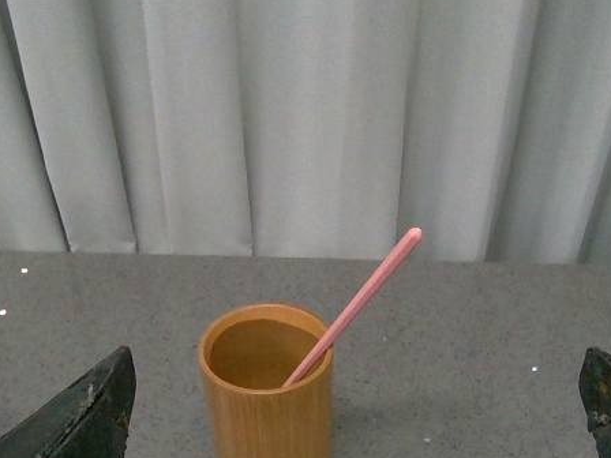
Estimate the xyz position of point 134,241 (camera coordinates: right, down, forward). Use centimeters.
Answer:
(-20.4, 1.6, 64.5)

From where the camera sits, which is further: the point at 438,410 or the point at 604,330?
the point at 604,330

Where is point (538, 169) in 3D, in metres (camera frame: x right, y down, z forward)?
(0.269, -0.069, 0.630)

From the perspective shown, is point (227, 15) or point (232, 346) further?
point (227, 15)

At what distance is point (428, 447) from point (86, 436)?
0.376 metres

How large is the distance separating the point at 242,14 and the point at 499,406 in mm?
428

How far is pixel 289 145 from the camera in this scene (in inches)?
22.98

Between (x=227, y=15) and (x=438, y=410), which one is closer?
(x=438, y=410)

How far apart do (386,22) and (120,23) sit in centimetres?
25.8

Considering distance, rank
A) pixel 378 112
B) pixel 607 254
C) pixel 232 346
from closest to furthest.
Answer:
1. pixel 232 346
2. pixel 378 112
3. pixel 607 254

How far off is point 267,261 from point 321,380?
0.325 metres

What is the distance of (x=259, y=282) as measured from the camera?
0.588 metres

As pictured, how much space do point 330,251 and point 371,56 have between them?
0.740ft

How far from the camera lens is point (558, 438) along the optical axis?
0.414 metres

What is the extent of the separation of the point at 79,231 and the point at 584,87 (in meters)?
0.575

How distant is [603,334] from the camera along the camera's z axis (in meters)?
0.521

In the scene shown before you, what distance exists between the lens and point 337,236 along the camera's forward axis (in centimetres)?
62.4

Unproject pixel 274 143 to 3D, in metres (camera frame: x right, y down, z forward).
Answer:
(-0.033, -0.092, 0.589)

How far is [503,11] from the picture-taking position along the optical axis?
512mm

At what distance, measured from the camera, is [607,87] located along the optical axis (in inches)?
21.74

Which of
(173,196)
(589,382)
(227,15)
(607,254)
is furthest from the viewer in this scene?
(607,254)

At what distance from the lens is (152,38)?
50.1 cm

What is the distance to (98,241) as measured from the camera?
63.5cm
